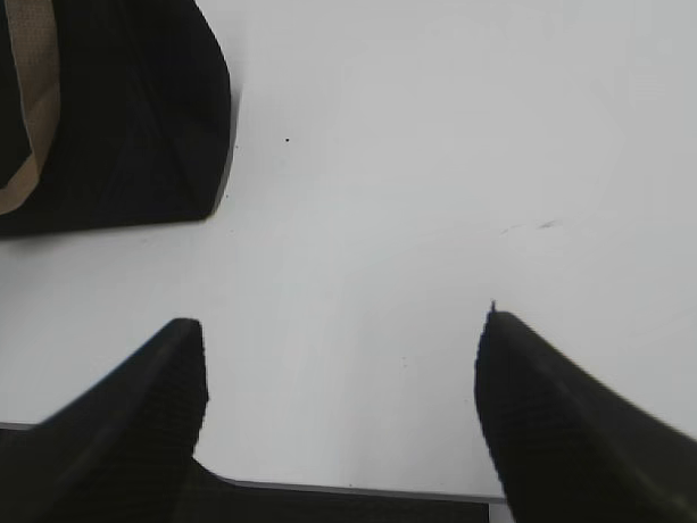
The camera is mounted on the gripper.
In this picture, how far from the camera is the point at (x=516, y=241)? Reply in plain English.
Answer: Relative to the camera, the point at (x=516, y=241) sits at a depth of 39.5 centimeters.
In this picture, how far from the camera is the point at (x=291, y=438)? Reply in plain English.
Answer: Relative to the camera, the point at (x=291, y=438) sits at a depth of 34.0 centimeters.
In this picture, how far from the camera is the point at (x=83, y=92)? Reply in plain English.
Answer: Relative to the camera, the point at (x=83, y=92) sits at a depth of 35.3 centimeters.
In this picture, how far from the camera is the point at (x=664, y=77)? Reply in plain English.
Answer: Relative to the camera, the point at (x=664, y=77) sits at a depth of 46.3 centimeters.
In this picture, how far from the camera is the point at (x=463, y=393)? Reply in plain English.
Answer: Relative to the camera, the point at (x=463, y=393) sits at a depth of 34.4 centimeters.
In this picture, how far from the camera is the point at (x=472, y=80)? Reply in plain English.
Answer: Relative to the camera, the point at (x=472, y=80) sits at a depth of 48.4 centimeters.
